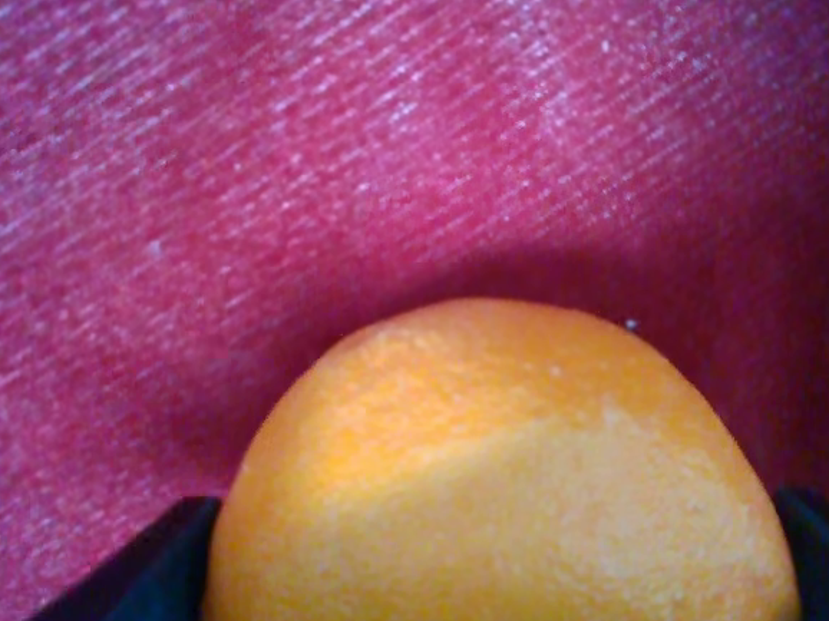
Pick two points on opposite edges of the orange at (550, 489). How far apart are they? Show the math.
True span ~ 5.8 cm
Edge pixels: (231, 489), (763, 489)
Span in pixels = 763 - 231 = 532 px
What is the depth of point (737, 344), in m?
0.136
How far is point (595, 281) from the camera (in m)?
0.128
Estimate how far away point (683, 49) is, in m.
0.114
